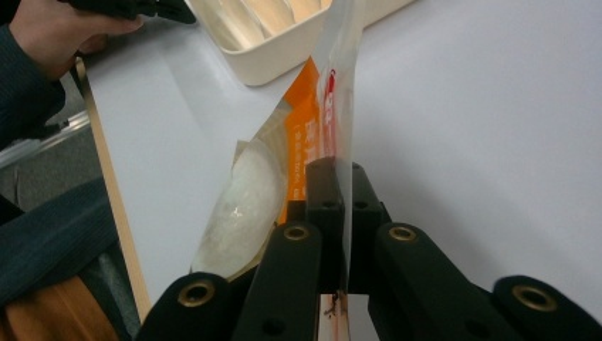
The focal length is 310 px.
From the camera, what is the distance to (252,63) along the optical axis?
0.25 m

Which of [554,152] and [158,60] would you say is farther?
[158,60]

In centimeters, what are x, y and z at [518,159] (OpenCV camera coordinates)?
(15.4, -0.7, 21.6)

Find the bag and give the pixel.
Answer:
(280, 164)

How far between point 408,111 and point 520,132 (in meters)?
0.08

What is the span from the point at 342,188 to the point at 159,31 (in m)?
0.36

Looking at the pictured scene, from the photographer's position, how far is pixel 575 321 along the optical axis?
0.05m

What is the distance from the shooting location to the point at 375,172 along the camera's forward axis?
0.756 feet

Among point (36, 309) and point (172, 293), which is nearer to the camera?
point (172, 293)

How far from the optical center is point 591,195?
19.7 cm

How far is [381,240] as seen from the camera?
70 mm

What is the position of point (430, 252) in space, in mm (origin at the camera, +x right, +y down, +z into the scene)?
(28, 17, 65)

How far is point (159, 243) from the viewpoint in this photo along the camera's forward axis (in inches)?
9.24

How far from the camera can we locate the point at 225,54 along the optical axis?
245mm

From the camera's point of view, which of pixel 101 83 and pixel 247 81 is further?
pixel 101 83

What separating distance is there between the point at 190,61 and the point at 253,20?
0.257 ft

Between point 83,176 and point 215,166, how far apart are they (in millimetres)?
1105

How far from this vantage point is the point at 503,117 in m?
0.23
